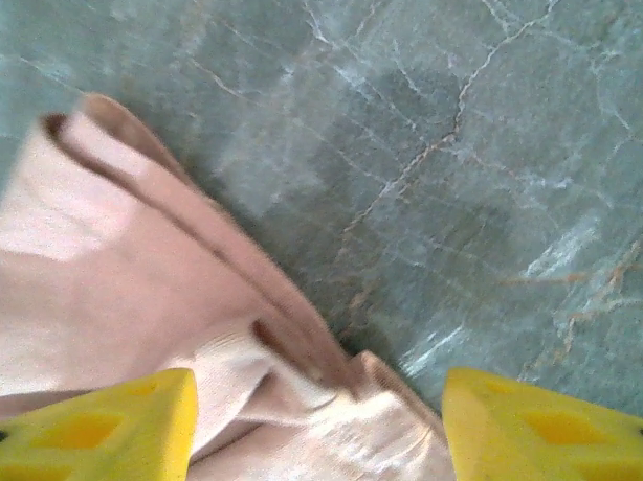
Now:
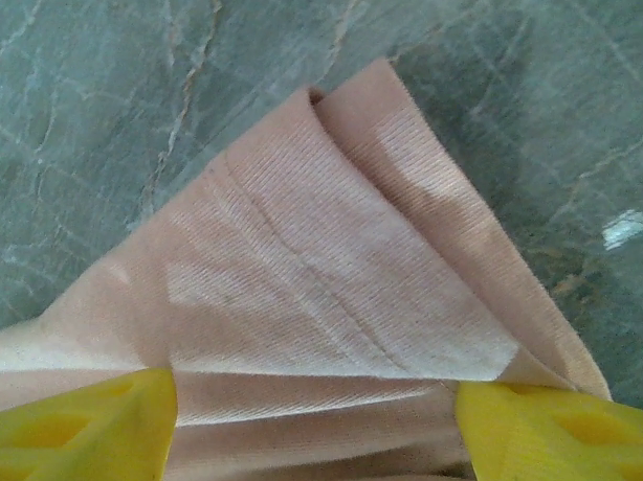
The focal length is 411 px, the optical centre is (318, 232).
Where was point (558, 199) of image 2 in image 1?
[336, 245]
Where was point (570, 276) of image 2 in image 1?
[356, 294]
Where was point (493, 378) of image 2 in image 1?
moved
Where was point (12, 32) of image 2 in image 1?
out of view
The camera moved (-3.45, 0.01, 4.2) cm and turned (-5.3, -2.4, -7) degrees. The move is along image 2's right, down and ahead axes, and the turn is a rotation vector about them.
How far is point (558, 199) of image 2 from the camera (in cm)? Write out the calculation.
Match in image 1: (336, 245)
Lens distortion: small
Without the rotation = (336, 245) rotated by (5.3, 2.4, 7) degrees = (354, 210)
Parallax in x = 354 - 558 = -204 px
Pixels from centre = 354 - 318 = 36 px
Depth = (focal length * move right - pixels from centre * move ahead) / parallax = (411 * (-3.45) - 36 * 4.2) / (-204) = (-1417.95 - 151.2) / (-204) = -1569.15 / (-204) = 7.7 cm
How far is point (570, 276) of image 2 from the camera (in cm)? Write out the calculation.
Match in image 1: (356, 294)
Lens distortion: small
Without the rotation = (356, 294) rotated by (5.3, 2.4, 7) degrees = (367, 261)
Parallax in x = 367 - 570 = -203 px
Pixels from centre = 367 - 318 = 49 px
Depth = (focal length * move right - pixels from centre * move ahead) / parallax = (411 * (-3.45) - 49 * 4.2) / (-203) = (-1417.95 - 205.8) / (-203) = -1623.75 / (-203) = 8.0 cm
